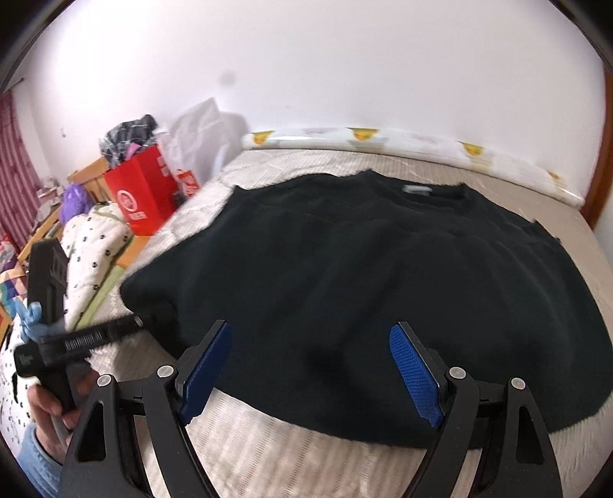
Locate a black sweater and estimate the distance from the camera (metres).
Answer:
(364, 276), 0.215 metres

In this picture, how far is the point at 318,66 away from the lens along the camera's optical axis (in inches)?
16.17

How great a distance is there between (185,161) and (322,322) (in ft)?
1.804

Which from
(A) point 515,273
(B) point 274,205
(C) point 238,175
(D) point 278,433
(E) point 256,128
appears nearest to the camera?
(D) point 278,433

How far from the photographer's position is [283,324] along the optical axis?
0.627 feet

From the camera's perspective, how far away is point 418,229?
0.253 metres

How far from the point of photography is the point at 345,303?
0.199m

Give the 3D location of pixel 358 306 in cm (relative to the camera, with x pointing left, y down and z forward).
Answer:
(-3.9, 4.2, 19.6)

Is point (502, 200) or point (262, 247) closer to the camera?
point (262, 247)

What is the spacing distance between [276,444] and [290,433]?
0.55 inches

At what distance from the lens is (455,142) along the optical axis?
0.412 meters

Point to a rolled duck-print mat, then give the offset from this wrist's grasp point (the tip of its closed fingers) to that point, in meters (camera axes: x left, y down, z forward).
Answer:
(383,142), offset (-0.153, -0.284, 0.325)

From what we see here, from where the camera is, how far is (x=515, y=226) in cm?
24.4

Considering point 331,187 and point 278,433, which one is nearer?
point 278,433

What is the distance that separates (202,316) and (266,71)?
562mm

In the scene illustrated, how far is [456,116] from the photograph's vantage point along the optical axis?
39.3 cm

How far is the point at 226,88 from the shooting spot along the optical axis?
1.592 ft

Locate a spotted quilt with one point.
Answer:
(92, 245)

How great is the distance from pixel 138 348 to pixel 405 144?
0.571 metres

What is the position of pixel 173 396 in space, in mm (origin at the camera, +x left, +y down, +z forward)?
(46, 46, 58)
